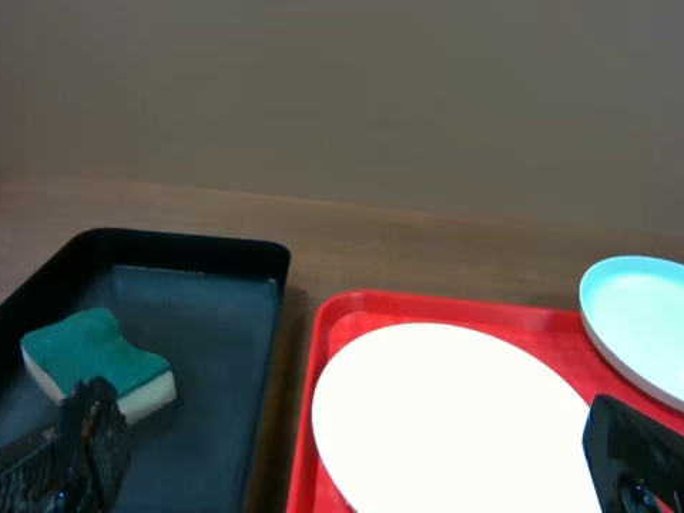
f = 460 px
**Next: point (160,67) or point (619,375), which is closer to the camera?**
point (619,375)

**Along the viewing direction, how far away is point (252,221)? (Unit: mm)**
548 millimetres

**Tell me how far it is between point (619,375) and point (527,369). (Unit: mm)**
93 millimetres

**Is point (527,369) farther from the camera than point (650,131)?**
no

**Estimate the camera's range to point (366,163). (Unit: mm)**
593 millimetres

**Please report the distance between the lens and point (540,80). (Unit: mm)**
537 millimetres

